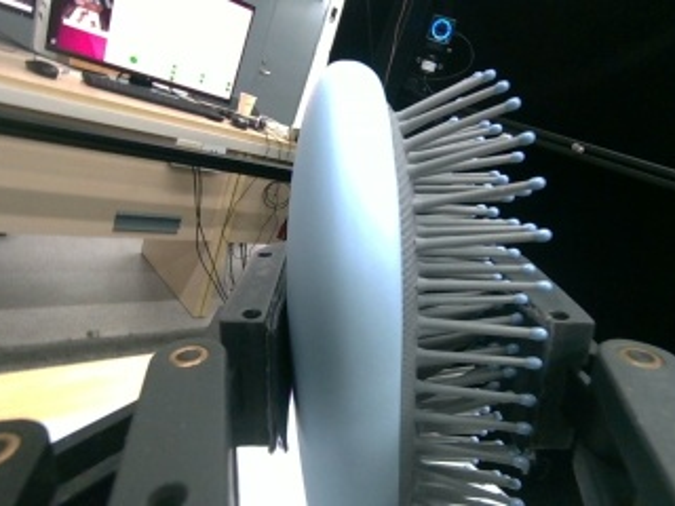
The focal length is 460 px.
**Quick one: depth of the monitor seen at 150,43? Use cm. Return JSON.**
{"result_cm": 153}

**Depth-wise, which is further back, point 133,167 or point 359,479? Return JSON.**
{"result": "point 133,167"}

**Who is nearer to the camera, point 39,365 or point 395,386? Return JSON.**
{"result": "point 395,386"}

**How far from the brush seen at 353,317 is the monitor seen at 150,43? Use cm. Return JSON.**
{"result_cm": 174}

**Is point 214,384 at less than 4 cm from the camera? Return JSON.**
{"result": false}

